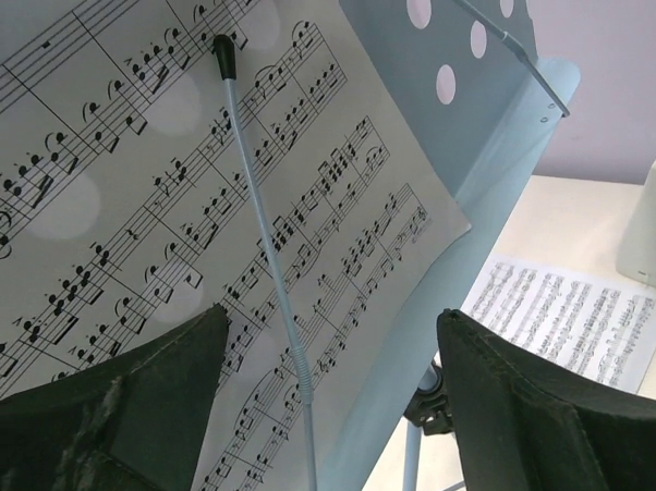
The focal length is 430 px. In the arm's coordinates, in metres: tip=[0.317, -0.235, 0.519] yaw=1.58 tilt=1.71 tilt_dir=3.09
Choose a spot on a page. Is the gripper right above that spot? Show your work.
Page: pixel (129, 233)
Where the gripper would land: (402, 414)
Gap right in the image ≈ -0.039 m
Gap up in the image ≈ 0.002 m
Image right, in the arm's axes = (cos(yaw), sin(yaw)) = (cos(1.58), sin(1.58)) = (-0.009, 1.000)
Image up, in the arm's axes = (-sin(yaw), cos(yaw)) = (-1.000, -0.009)
Move = gap right · image right + gap up · image up = -0.039 · (-0.009, 1.000) + 0.002 · (-1.000, -0.009) = (-0.002, -0.039) m
Target = tip + move = (0.317, -0.235) + (-0.002, -0.039) = (0.315, -0.274) m
Distance to move = √((-0.002)² + (-0.039)²) = 0.039 m
Lined up (within 0.02 m)? 0.039 ≥ 0.02, so no
